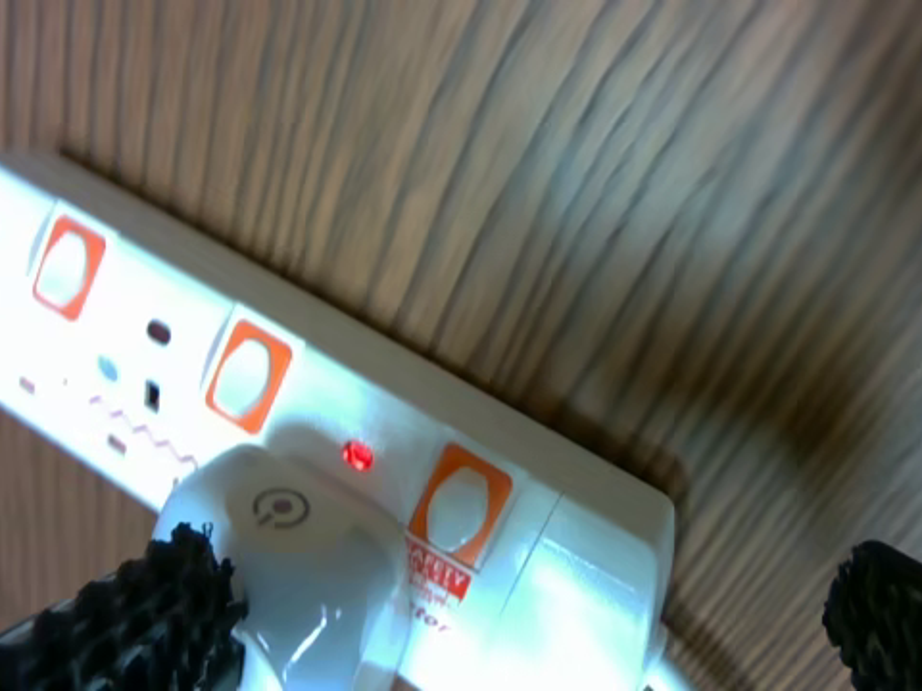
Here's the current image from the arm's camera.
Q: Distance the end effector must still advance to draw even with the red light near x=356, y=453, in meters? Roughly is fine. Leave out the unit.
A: 0.03
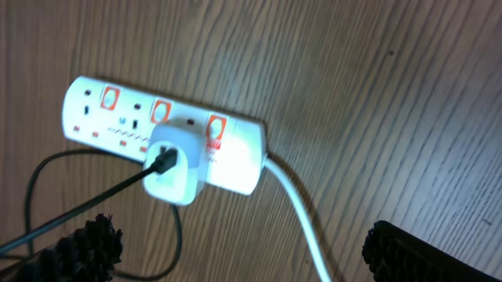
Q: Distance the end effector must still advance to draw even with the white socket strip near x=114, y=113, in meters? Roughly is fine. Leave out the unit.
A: 0.16
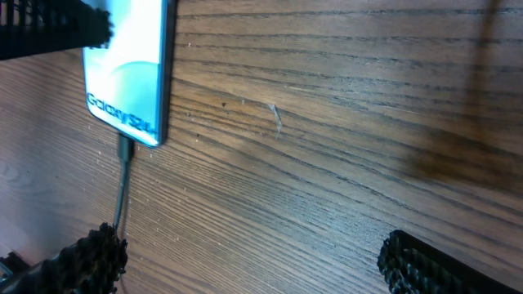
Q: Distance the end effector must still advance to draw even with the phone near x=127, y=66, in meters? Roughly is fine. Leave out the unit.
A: 0.10
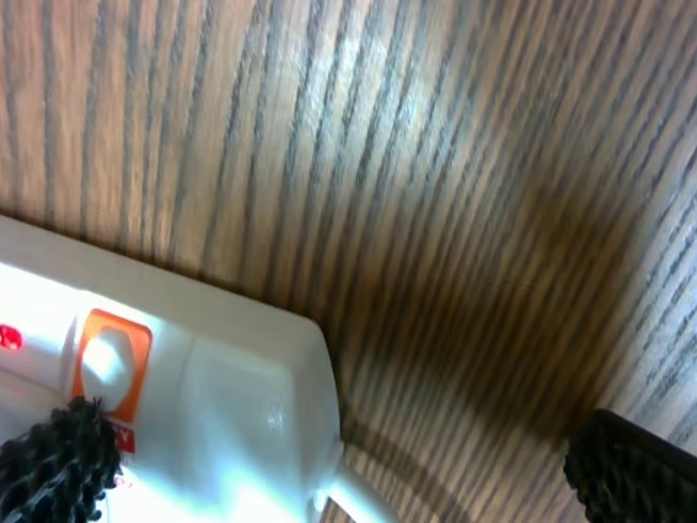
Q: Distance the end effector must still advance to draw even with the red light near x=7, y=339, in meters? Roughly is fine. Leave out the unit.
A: 0.01
